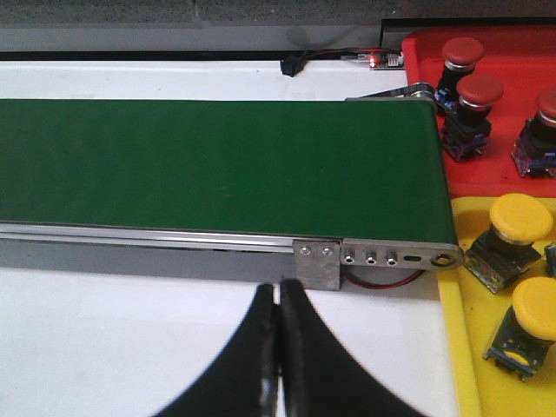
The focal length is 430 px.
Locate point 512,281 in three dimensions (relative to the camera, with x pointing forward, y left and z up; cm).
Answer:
(32.0, -17.6, -6.2)

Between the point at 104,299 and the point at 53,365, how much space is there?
0.197 feet

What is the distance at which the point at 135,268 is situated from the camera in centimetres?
38.2

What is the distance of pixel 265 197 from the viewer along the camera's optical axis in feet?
1.06

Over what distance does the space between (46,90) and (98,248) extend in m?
0.29

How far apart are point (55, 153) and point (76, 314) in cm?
14.1

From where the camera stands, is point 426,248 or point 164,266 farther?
point 164,266

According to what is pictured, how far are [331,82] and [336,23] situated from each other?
0.227ft

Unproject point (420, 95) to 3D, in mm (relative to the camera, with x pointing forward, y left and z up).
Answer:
(382, -129, 91)

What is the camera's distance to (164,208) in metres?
0.33

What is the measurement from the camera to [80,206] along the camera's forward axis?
338 mm

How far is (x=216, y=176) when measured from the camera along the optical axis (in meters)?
0.34

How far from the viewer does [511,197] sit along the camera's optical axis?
293 millimetres

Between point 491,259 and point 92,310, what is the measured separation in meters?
0.32

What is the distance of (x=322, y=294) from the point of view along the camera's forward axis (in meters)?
0.35

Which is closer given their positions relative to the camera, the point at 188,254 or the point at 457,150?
the point at 188,254

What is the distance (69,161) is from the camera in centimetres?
37.2

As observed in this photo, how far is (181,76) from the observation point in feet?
1.83

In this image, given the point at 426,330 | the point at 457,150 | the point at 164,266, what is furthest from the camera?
the point at 457,150

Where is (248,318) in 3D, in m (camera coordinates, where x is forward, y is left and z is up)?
(0.092, 0.006, -0.026)

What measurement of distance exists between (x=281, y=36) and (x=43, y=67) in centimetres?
33.7

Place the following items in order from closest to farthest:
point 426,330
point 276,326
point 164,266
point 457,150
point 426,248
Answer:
1. point 276,326
2. point 426,248
3. point 426,330
4. point 164,266
5. point 457,150

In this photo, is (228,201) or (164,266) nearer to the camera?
(228,201)
